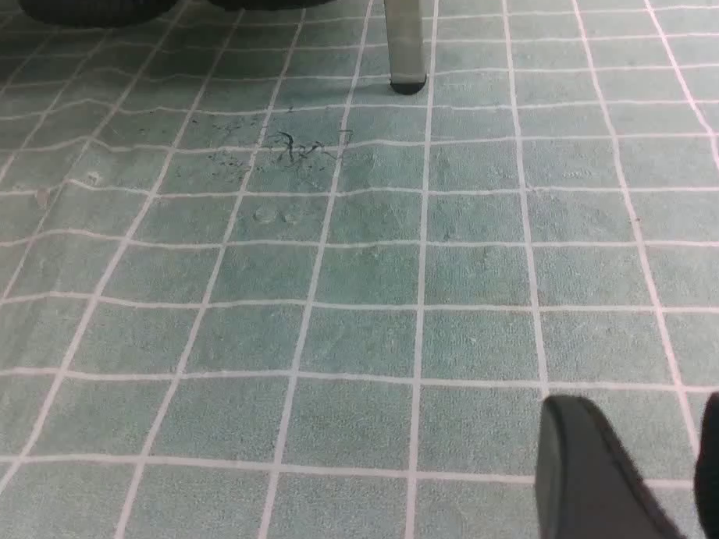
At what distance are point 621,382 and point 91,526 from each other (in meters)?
0.199

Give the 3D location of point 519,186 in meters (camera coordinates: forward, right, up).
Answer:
(0.363, 0.082, 0.043)

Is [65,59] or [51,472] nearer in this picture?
[51,472]

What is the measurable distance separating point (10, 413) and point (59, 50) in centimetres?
34.2

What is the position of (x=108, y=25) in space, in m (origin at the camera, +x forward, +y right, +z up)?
(0.406, -0.142, 0.138)

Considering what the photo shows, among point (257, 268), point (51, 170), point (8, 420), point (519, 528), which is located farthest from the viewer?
point (51, 170)

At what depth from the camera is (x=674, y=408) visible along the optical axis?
10.13 inches

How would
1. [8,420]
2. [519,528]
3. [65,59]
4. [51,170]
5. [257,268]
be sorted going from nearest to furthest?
[519,528] < [8,420] < [257,268] < [51,170] < [65,59]

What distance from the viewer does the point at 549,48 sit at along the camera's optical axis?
0.463 meters

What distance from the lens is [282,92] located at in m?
0.451

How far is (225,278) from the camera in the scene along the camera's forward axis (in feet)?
1.083

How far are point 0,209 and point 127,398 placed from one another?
0.166 m

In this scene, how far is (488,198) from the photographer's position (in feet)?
1.176

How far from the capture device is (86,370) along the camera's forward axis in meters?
0.296

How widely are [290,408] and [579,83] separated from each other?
0.278m

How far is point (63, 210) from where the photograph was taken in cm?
37.8

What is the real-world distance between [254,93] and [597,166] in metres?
0.215

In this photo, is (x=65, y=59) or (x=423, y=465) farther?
(x=65, y=59)

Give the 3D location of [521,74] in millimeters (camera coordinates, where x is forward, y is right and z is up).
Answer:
(443, 101, 121)

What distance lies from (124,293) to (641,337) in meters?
0.226

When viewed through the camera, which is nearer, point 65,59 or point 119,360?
point 119,360

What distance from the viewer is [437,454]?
254 millimetres

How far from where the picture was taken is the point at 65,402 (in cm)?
28.5
